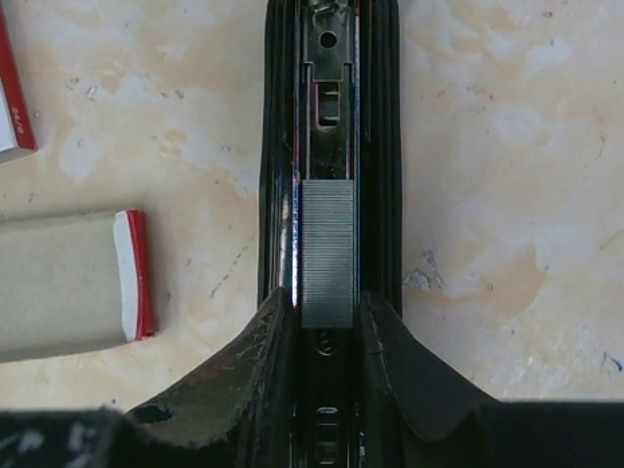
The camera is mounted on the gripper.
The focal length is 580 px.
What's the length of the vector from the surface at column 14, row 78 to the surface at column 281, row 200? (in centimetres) around 10.3cm
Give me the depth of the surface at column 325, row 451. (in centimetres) around 13.1cm
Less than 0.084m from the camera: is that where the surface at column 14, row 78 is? no
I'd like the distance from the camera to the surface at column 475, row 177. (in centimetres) around 16.1cm
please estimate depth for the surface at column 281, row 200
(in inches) around 5.4in
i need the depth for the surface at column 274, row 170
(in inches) around 5.5in
